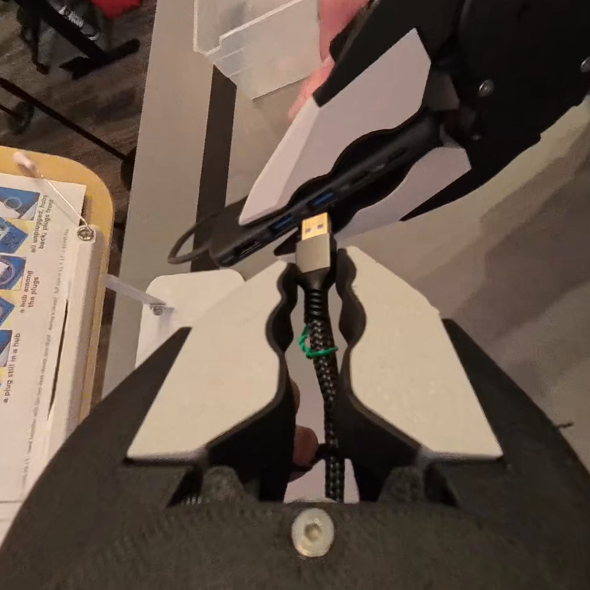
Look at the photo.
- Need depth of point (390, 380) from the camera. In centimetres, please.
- 7.6 centimetres from the camera.
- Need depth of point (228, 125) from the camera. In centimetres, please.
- 49.8 centimetres from the camera.
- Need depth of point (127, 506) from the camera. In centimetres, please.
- 5.8 centimetres from the camera.
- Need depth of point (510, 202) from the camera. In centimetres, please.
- 31.4 centimetres from the camera.
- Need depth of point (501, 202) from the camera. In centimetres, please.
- 31.7 centimetres from the camera.
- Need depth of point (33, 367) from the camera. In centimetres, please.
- 27.6 centimetres from the camera.
